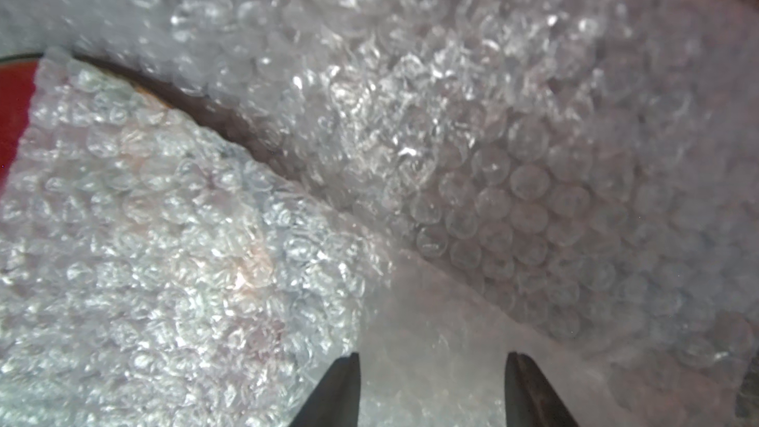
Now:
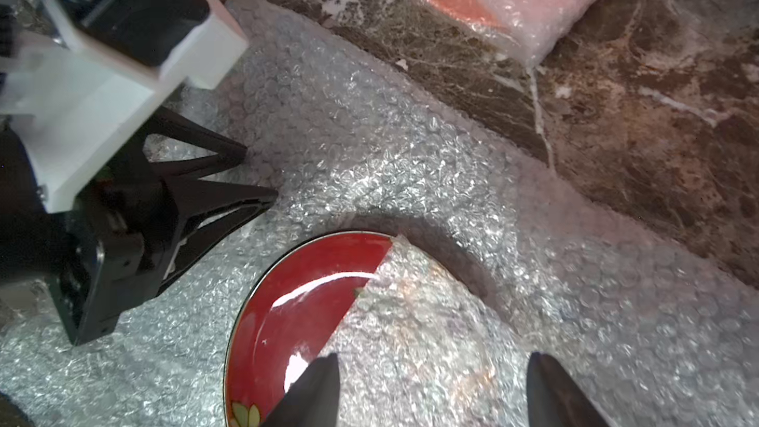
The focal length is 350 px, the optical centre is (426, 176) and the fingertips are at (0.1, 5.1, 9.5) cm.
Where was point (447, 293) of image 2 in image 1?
[179, 139]
